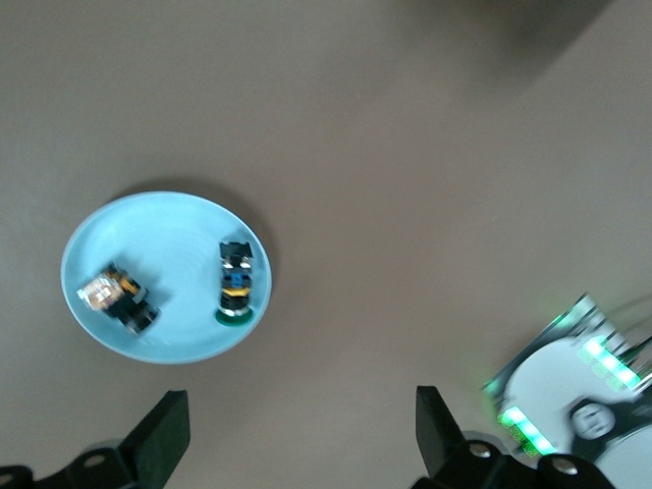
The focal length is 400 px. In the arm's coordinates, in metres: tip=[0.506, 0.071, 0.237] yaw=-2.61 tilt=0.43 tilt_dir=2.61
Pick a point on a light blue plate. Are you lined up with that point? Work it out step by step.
Light blue plate: pixel (161, 236)
Where the gripper would land: (261, 203)
Error right in the picture ≈ -0.096 m
Error up in the picture ≈ -0.021 m
Picture right, in the arm's axes = (cos(yaw), sin(yaw)) = (cos(-2.61), sin(-2.61)) = (-0.862, -0.507)
Picture up, in the arm's axes = (-sin(yaw), cos(yaw)) = (0.507, -0.862)
Move = error right × picture right + error up × picture up = -0.096 × (-0.862, -0.507) + (-0.021) × (0.507, -0.862) = (0.072, 0.067) m
Target = tip + move = (0.506, 0.071) + (0.072, 0.067) = (0.578, 0.138) m
Length of the move = √(0.072² + 0.067²) = 0.098 m
Lined up (within 0.02 m)? 0.098 ≥ 0.02, so no
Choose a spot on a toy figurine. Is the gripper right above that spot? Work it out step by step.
Toy figurine: pixel (114, 294)
Where the gripper would land: (261, 203)
Error right in the picture ≈ -0.140 m
Error up in the picture ≈ -0.061 m
Picture right, in the arm's axes = (cos(yaw), sin(yaw)) = (cos(-2.61), sin(-2.61)) = (-0.862, -0.507)
Picture up, in the arm's axes = (-sin(yaw), cos(yaw)) = (0.507, -0.862)
Move = error right × picture right + error up × picture up = -0.140 × (-0.862, -0.507) + (-0.061) × (0.507, -0.862) = (0.090, 0.124) m
Target = tip + move = (0.506, 0.071) + (0.090, 0.124) = (0.596, 0.195) m
Length of the move = √(0.090² + 0.124²) = 0.153 m
Lined up (within 0.02 m)? 0.153 ≥ 0.02, so no
